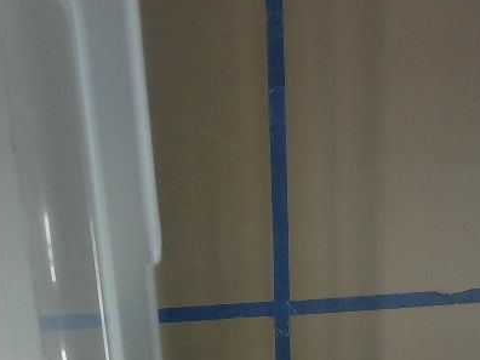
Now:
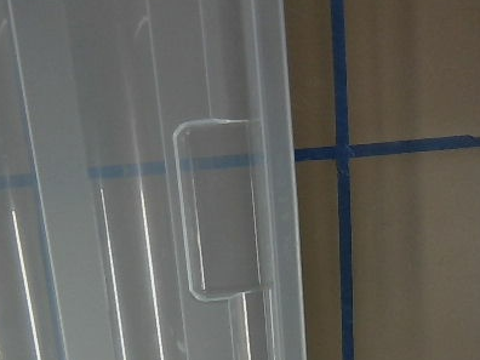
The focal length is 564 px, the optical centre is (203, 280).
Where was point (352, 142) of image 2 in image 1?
[293, 298]
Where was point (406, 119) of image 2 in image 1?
[360, 272]
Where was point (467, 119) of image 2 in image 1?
[433, 273]
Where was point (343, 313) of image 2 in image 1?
out of view
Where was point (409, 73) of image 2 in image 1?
[364, 219]
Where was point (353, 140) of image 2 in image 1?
[294, 295]
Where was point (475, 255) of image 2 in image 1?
out of view
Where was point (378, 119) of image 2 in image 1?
[327, 271]
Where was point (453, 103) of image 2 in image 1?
[418, 255]
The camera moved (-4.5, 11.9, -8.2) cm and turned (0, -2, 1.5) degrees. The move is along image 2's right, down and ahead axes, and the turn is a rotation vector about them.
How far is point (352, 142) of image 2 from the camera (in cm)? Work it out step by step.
In image 1: (293, 298)
Lens distortion: small
With the camera's turn undone = (293, 298) rotated by (0, 2, -1.5) degrees = (314, 295)
Disparity in y = 295 - 142 = 153 px
Pixels from centre = 295 - 280 = 15 px
Depth = (focal length · move down - pixels from centre · move ahead) / disparity = (564 · 11.9 - 15 · (-8.2)) / 153 = (6711.6 - (-123)) / 153 = 6834.6 / 153 = 44.7 cm
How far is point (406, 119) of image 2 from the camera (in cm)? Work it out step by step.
In image 1: (360, 272)
Lens distortion: small
With the camera's turn undone = (360, 272) rotated by (0, 2, -1.5) degrees = (381, 268)
Disparity in y = 268 - 119 = 149 px
Pixels from centre = 268 - 280 = -12 px
Depth = (focal length · move down - pixels from centre · move ahead) / disparity = (564 · 11.9 - (-12) · (-8.2)) / 149 = (6711.6 - 98.4) / 149 = 6613.2 / 149 = 44.4 cm
